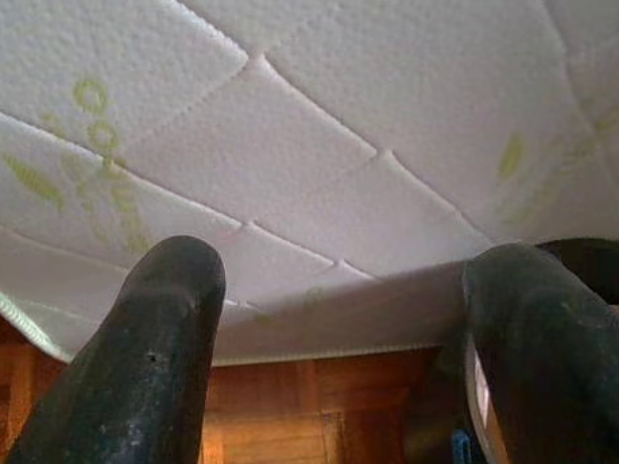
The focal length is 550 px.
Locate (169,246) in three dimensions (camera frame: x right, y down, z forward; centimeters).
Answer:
(-2.4, 0.3, 9.5)

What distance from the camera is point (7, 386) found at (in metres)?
0.657

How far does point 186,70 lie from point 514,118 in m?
0.181

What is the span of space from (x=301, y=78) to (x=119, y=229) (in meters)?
0.174

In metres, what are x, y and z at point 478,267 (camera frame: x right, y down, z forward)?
(0.031, 0.007, 0.101)

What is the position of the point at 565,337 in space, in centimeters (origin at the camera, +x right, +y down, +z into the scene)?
(3.3, 1.4, 7.1)

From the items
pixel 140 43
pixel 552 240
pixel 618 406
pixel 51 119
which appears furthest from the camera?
pixel 552 240

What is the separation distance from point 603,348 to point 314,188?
0.281 meters

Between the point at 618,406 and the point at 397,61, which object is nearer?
the point at 618,406

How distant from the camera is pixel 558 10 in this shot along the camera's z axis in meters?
0.241

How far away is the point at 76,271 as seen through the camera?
0.411 metres

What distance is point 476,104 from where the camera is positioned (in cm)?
29.1

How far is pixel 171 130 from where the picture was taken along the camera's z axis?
0.278 m

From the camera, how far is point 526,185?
14.86 inches

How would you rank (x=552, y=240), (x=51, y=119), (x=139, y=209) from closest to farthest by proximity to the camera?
(x=51, y=119), (x=139, y=209), (x=552, y=240)

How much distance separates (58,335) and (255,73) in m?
0.417

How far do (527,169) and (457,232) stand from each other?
8.6cm

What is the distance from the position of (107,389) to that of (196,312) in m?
0.019

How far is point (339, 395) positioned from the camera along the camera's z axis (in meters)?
0.707

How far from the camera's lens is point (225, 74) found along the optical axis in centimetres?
24.9

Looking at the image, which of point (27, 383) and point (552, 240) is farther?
point (27, 383)

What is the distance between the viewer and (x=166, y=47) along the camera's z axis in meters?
0.233

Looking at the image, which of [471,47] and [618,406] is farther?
[471,47]
